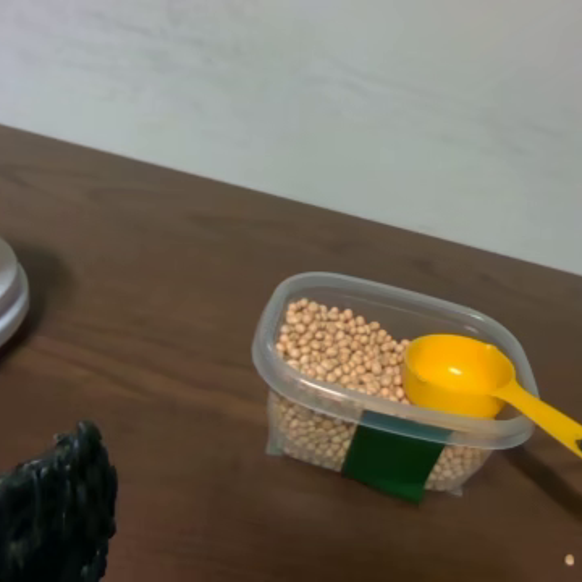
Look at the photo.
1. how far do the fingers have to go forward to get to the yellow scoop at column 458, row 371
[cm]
Close to 19.8 centimeters.
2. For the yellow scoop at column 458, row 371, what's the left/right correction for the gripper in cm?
From here, 5.7 centimeters to the right.
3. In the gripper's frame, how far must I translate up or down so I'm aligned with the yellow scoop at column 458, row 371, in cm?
Shift 10.7 centimeters down.
